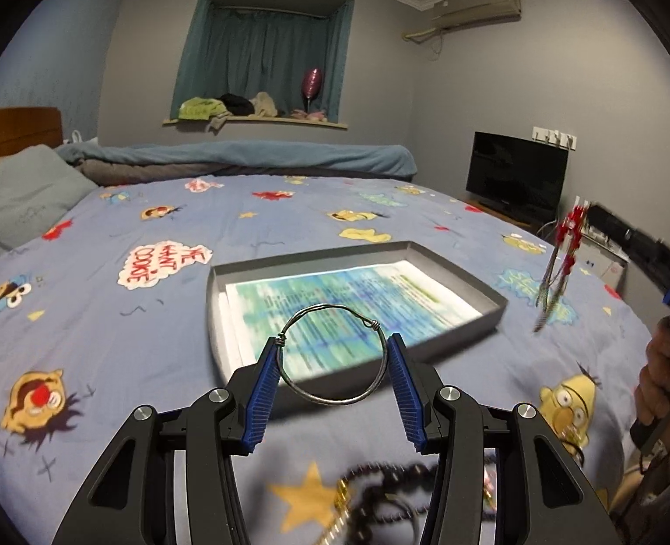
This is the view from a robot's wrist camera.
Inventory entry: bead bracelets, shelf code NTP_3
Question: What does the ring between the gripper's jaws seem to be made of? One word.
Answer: Metal

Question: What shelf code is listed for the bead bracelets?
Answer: The shelf code listed for the bead bracelets is NTP_3.

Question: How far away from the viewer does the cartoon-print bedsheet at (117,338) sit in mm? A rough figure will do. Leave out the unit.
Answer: 200

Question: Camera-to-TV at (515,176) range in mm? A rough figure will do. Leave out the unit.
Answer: 1261

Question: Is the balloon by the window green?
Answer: No, it's pink or red.

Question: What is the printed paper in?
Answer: A shallow grey tray

